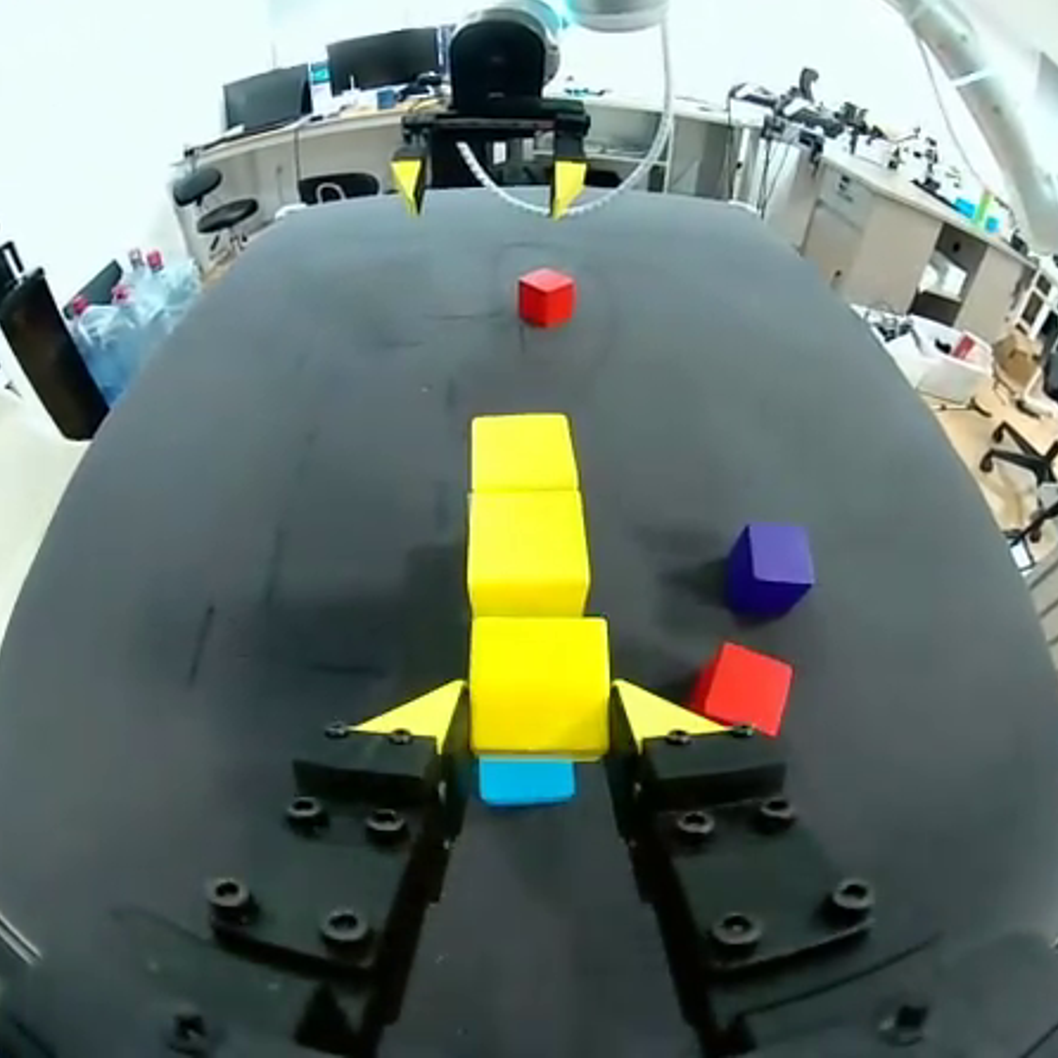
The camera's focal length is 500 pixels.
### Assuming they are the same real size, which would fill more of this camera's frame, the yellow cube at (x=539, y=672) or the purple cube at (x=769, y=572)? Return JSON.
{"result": "the yellow cube"}

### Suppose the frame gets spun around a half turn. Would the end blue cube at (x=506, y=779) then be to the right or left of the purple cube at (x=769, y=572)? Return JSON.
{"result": "right"}

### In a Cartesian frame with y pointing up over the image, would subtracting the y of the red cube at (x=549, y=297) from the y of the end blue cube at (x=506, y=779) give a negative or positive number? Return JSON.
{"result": "negative"}

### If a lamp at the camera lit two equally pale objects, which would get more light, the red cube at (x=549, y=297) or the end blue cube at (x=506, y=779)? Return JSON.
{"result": "the end blue cube"}

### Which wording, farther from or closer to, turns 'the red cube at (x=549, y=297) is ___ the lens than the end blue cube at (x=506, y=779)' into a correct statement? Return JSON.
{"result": "farther from"}

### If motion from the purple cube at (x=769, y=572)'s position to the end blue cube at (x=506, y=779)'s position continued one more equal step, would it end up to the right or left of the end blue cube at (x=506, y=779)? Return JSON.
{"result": "left"}

